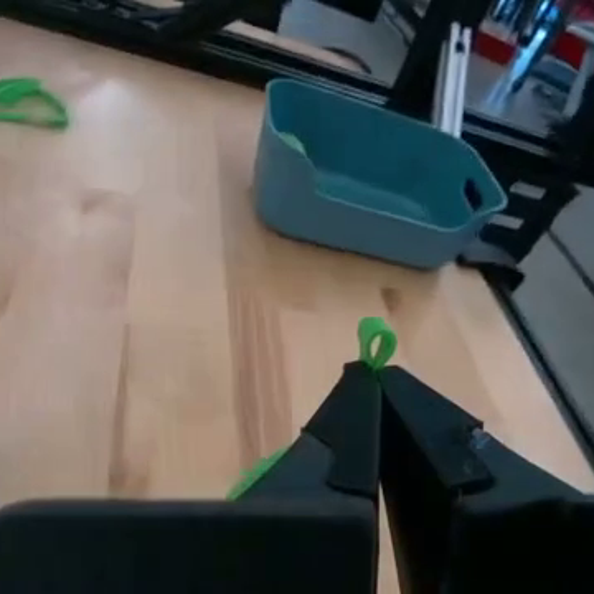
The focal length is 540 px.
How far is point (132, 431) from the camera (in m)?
0.197
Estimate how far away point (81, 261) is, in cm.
24.9
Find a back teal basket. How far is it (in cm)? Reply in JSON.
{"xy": [375, 188], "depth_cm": 40.4}
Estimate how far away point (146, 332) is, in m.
0.233
